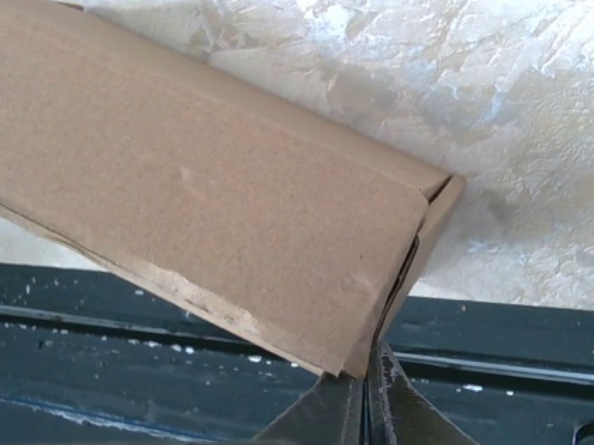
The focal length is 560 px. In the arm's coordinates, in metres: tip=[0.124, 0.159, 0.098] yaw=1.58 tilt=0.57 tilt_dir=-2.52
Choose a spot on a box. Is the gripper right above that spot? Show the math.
Box: at (58, 133)
Spot straight below the gripper: (447, 243)
Error right in the image ≈ -0.097 m
Error up in the image ≈ 0.053 m
Image right, in the arm's axes = (cos(yaw), sin(yaw)) = (cos(1.58), sin(1.58)) = (-0.009, 1.000)
Image up, in the arm's axes = (-sin(yaw), cos(yaw)) = (-1.000, -0.009)
Move = error right × image right + error up × image up = -0.097 × (-0.009, 1.000) + 0.053 × (-1.000, -0.009) = (-0.052, -0.097) m
New position = tip + move = (0.124, 0.159) + (-0.052, -0.097) = (0.072, 0.062) m
Distance to move = √((-0.052)² + (-0.097)²) = 0.110 m
Lined up (within 0.02 m)? 0.110 ≥ 0.02, so no
